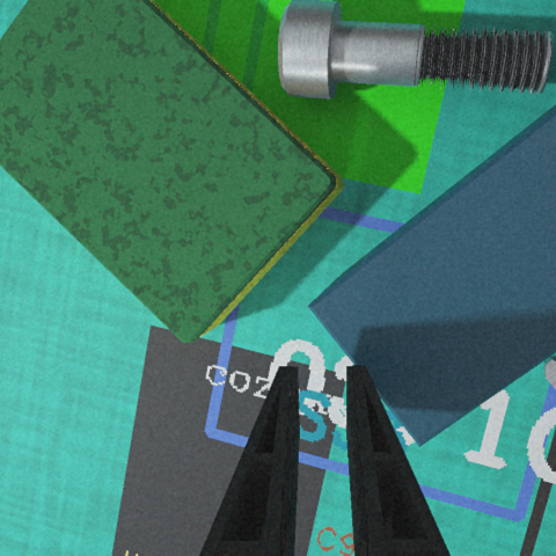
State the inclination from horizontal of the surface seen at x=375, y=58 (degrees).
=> 21 deg.
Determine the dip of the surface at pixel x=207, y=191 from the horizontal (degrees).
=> 0 deg.
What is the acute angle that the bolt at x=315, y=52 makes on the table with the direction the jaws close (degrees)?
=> 6 deg.
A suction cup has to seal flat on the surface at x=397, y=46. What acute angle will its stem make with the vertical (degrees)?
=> 2 deg.
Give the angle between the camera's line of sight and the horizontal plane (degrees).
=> 75 deg.
